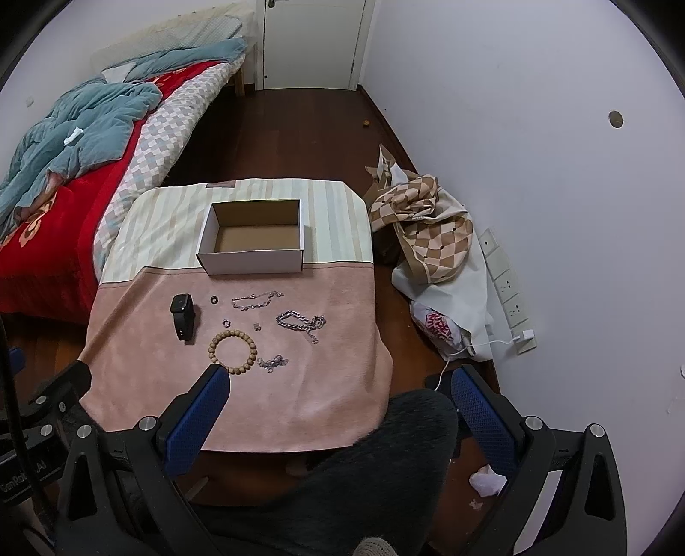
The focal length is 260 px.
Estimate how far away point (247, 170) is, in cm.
123.3
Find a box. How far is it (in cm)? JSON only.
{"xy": [246, 236], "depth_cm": 49.6}
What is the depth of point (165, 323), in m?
0.392
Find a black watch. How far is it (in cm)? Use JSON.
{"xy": [182, 309], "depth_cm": 36.2}
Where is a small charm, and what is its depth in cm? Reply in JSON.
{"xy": [277, 362], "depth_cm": 39.6}
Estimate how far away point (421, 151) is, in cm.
120.3
